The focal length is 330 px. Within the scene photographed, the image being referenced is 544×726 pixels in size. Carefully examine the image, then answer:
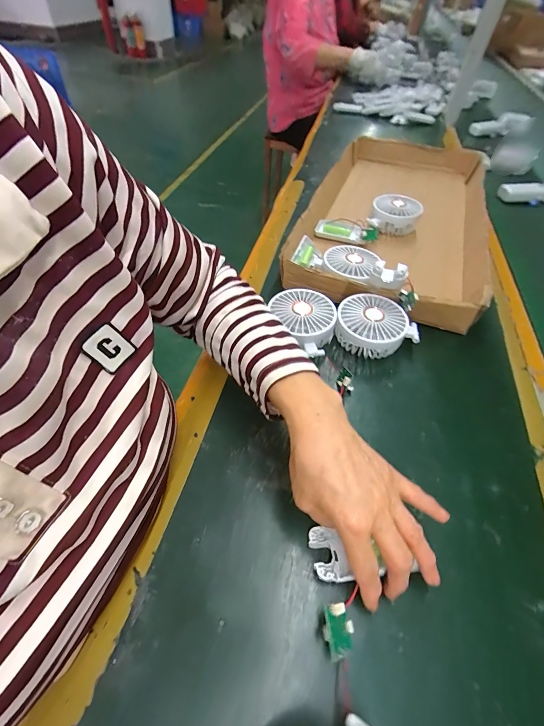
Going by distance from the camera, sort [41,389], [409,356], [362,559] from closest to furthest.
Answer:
[41,389] < [362,559] < [409,356]

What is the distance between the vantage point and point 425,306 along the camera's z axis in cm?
42.8

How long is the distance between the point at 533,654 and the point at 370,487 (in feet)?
0.584

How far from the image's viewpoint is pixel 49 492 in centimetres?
17.8

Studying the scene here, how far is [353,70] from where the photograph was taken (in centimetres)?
131.8

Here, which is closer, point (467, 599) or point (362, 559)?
point (362, 559)

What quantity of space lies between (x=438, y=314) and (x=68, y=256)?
0.415 metres

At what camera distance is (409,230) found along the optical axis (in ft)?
2.072

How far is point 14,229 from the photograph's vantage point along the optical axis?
0.144 metres

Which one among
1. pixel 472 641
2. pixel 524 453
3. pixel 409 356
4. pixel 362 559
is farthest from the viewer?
pixel 409 356

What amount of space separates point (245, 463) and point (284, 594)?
113 mm

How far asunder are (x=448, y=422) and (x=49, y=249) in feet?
1.276

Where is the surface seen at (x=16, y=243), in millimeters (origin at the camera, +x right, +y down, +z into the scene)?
(-113, -53, 145)

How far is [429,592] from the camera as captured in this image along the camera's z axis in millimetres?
264

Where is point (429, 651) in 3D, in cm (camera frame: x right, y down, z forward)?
(11.6, 21.3, 24.1)

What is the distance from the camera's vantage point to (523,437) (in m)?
0.350

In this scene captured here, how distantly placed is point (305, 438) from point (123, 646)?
7.87 inches

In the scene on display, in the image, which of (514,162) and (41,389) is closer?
(41,389)

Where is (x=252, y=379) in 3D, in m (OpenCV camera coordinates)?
(-0.017, 0.014, 0.280)

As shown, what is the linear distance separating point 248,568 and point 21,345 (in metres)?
0.233

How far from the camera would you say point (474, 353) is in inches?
17.32

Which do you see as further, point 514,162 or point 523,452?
point 514,162

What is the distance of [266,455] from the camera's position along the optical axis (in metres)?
0.331
